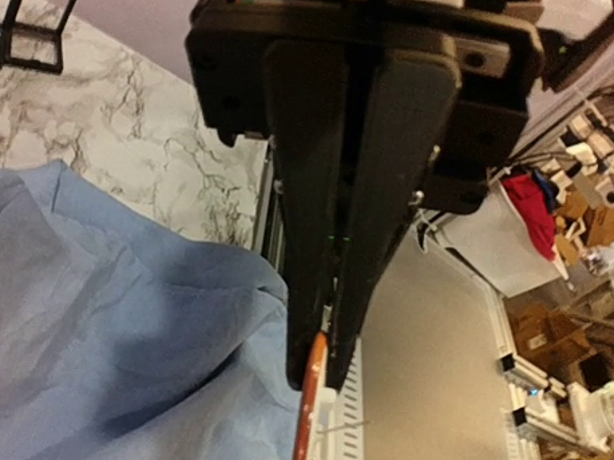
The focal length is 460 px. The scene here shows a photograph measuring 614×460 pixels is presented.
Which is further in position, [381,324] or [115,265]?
[381,324]

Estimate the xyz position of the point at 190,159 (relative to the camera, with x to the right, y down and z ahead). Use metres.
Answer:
(-0.131, -0.080, 0.500)

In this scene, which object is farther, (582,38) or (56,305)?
(582,38)

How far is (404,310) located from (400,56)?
0.571m

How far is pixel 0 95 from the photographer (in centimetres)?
36.4

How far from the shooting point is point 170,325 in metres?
0.339

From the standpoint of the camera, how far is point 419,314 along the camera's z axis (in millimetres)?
655

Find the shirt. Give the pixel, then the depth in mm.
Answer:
(67, 373), 271 mm

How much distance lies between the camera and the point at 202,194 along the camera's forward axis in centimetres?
47.9

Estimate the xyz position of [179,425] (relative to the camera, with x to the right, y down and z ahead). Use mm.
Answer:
(-80, 123, 262)

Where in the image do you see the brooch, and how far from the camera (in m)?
[312, 400], 0.084 m

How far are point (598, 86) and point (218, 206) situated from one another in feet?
2.011

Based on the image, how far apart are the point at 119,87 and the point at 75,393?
36.2cm

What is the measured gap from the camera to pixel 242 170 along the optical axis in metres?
0.551

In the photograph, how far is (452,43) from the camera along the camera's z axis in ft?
0.331

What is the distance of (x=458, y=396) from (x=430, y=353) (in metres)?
0.077

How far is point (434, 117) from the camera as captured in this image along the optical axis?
94 mm

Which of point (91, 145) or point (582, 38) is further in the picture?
point (91, 145)

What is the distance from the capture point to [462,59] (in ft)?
0.353
